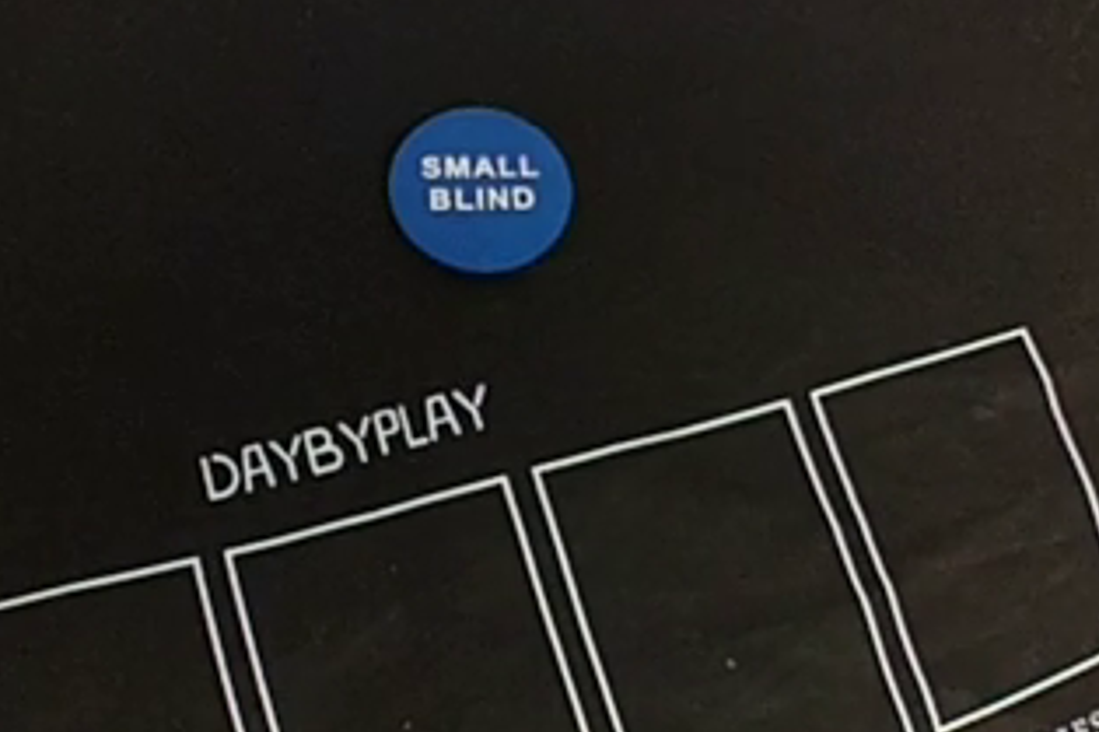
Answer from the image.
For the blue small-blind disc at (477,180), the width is 4.9 centimetres.
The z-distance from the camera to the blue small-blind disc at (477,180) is 31.7 centimetres.
